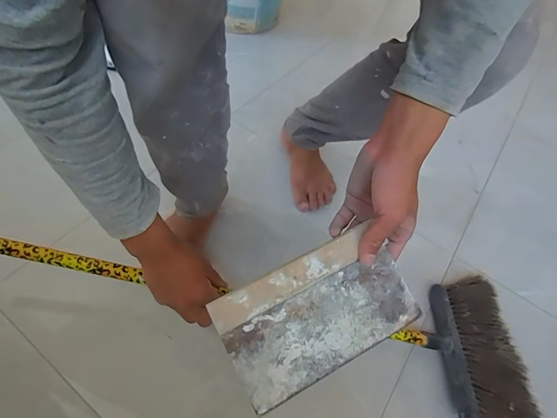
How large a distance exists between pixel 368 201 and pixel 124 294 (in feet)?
1.441

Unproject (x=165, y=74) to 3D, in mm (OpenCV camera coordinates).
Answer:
(-103, -123, 302)

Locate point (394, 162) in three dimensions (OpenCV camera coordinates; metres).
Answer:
(0.112, -0.045, 0.332)

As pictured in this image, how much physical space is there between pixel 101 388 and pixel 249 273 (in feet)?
1.383

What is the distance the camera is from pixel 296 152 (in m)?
0.739

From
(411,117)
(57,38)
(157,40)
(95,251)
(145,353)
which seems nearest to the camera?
(57,38)

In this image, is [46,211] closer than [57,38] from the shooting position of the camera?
No

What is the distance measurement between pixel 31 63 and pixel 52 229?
1.710ft

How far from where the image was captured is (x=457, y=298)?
2.012ft

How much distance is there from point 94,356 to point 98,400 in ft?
0.220

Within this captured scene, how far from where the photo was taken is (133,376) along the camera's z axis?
0.495 metres

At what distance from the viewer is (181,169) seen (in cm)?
47.7

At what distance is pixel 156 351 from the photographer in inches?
20.37

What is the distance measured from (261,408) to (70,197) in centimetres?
61.2

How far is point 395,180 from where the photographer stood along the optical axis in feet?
1.084

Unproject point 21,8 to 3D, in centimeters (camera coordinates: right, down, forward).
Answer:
(-16.8, -13.1, 21.2)

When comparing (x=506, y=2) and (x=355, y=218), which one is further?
(x=355, y=218)

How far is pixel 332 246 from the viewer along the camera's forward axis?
0.353 meters

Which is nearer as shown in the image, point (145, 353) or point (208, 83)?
point (208, 83)

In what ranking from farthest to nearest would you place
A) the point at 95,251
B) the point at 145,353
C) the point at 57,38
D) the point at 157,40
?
the point at 95,251
the point at 145,353
the point at 157,40
the point at 57,38

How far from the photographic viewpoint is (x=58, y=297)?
0.543 metres

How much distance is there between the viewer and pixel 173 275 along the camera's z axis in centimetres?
41.6

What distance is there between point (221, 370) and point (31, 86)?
17.07 inches
